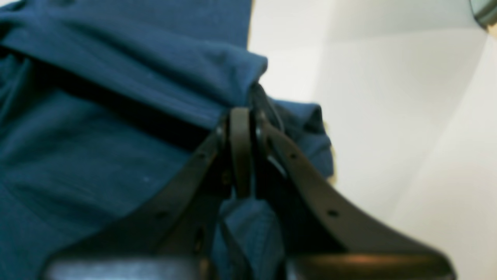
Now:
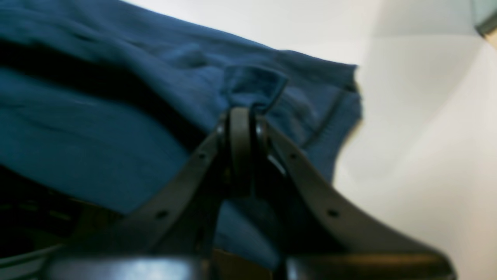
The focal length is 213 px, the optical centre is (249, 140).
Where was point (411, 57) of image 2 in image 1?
[389, 68]
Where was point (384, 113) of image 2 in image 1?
[354, 156]
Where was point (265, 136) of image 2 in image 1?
on the gripper
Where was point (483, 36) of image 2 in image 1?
[485, 28]
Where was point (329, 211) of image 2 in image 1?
on the gripper
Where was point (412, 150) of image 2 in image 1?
[401, 210]
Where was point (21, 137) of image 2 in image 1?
out of view
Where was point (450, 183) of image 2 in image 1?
[461, 257]
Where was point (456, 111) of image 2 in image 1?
[460, 141]
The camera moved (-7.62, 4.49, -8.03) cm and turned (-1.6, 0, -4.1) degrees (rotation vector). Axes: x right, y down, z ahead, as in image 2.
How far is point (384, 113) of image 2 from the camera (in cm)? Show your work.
In image 1: (354, 156)
Lens distortion: small
With the camera's turn undone = (354, 156) rotated by (1.6, 0, 4.1) degrees = (353, 157)
Shift in y = 157 − 113 = 44 px
Pixels from centre = 157 − 140 = 17 px
Depth = (focal length × move down − pixels from centre × move ahead) ÷ shift = (213 × 4.49 − 17 × (-8.03)) ÷ 44 = (956.37 − (-136.51)) ÷ 44 = 1092.88 ÷ 44 = 24.8 cm
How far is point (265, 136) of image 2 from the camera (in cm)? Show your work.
In image 1: it moves with the camera, so can't triangulate
Depth by eye ≈ 9.5 cm
